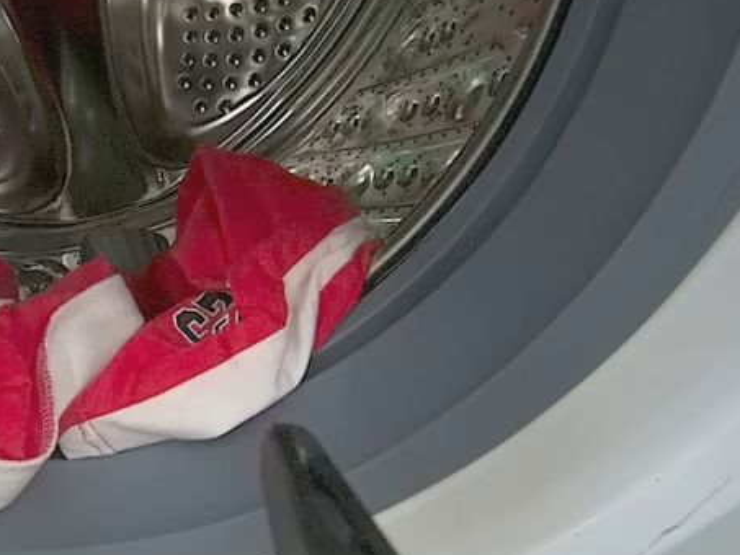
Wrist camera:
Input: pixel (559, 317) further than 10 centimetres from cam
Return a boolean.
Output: True
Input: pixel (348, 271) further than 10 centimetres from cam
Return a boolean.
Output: True
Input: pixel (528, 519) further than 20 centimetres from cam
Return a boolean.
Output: True
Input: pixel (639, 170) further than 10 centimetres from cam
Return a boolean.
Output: True
